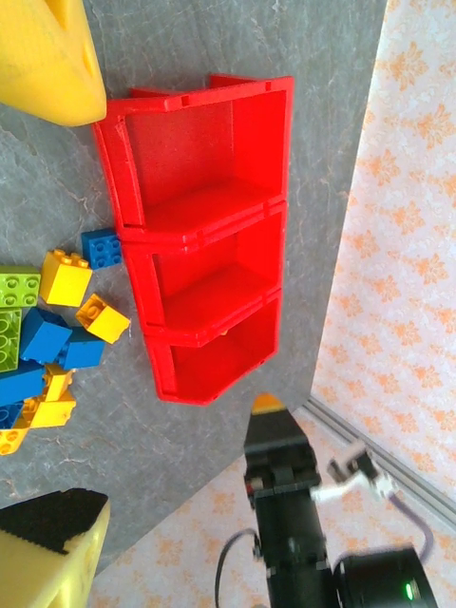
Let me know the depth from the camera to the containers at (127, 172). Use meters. The scene depth at the containers at (127, 172) is 0.310 m.
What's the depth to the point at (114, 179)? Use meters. The camera sees the point at (114, 179) at a depth of 0.316 m.
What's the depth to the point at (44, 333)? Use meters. Measured from the camera, the point at (44, 333) is 0.340 m away.
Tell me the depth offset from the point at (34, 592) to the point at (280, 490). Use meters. Subtracting the depth of the point at (34, 592) from that of the point at (280, 490) gives 0.265 m.
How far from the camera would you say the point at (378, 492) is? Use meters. The point at (378, 492) sits 0.336 m from the camera.
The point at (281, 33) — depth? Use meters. The distance between the lens and the point at (281, 33) is 0.403 m.
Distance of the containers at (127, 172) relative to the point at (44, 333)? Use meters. A straight line from the point at (44, 333) to the containers at (127, 172) would be 0.164 m long.
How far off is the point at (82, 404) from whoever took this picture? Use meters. Seen from the camera, the point at (82, 404) lies at a depth of 0.452 m.
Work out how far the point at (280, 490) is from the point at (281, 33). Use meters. The Euclidean distance from the point at (280, 490) to the point at (281, 33) measures 0.464 m.
